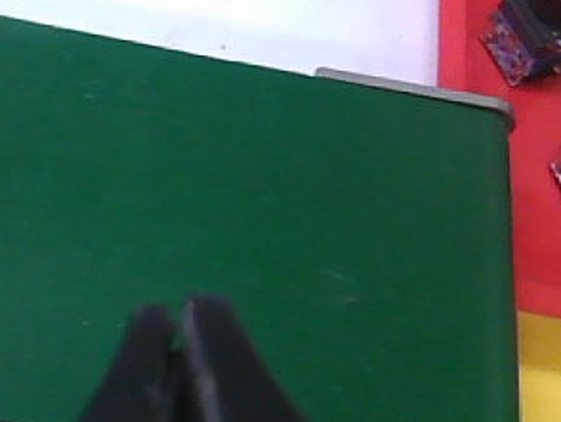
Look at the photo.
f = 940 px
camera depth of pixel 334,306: 320 mm.
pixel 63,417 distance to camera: 285 mm.
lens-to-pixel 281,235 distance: 327 mm.
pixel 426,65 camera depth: 461 mm.
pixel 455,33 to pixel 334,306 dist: 171 mm.
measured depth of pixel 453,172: 353 mm.
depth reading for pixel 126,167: 326 mm.
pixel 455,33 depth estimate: 434 mm.
